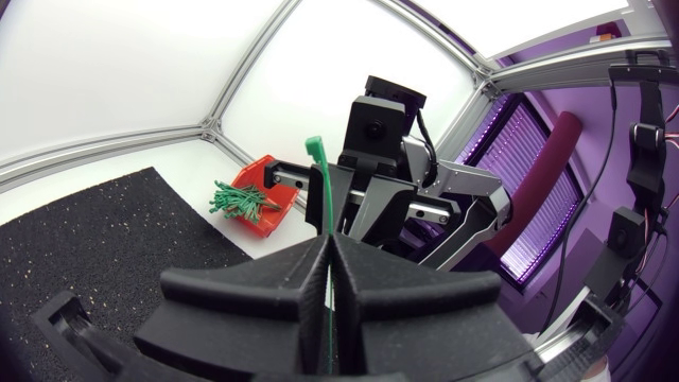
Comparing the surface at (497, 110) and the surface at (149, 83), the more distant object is the surface at (497, 110).
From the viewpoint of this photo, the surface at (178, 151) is 24 inches away.
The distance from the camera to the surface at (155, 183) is 17 inches.
